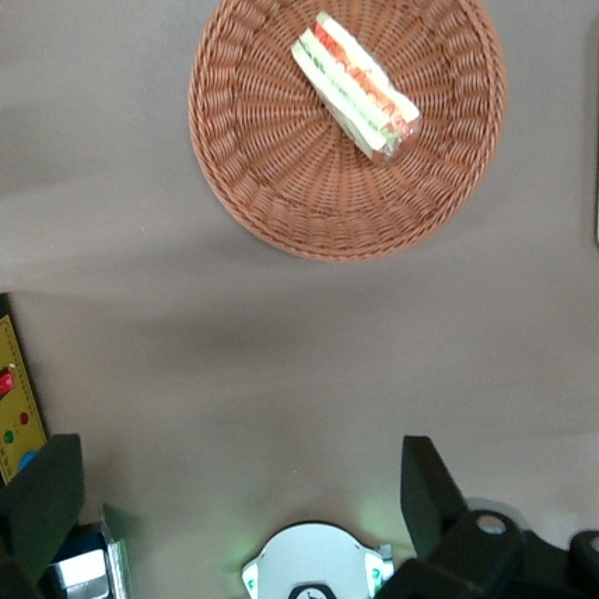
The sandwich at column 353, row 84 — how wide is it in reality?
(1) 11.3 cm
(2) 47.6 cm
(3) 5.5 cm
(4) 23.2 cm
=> 3
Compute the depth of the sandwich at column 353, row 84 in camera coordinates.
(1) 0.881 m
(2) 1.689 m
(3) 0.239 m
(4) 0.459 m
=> 4
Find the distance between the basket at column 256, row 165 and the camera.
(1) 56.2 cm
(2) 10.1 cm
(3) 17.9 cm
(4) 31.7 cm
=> 1
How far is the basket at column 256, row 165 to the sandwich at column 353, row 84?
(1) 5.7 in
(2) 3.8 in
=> 1
